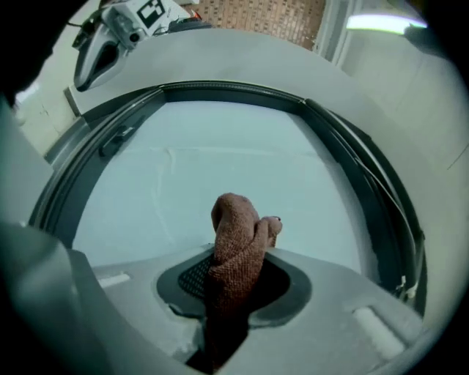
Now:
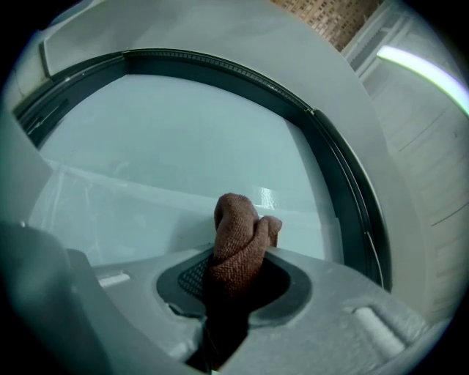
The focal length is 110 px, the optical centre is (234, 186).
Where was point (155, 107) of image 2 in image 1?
[210, 119]
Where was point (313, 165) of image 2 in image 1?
[310, 135]
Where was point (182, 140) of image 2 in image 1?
[235, 131]
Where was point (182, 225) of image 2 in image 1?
[251, 157]
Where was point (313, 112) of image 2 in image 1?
[305, 101]
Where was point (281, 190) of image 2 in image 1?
[291, 146]
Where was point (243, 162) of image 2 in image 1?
[267, 136]
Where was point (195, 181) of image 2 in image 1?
[250, 144]
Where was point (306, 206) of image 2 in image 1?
[308, 153]
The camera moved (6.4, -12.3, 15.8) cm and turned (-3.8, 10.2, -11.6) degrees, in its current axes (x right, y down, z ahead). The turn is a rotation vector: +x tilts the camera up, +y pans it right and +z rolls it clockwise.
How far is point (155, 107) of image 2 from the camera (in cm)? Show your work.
Match in image 1: (210, 119)
Lens distortion: too large to triangulate
Estimated depth ≈ 16.4 cm
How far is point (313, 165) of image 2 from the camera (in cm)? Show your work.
Match in image 1: (310, 135)
Lens distortion: too large to triangulate
Estimated depth ≈ 28.3 cm
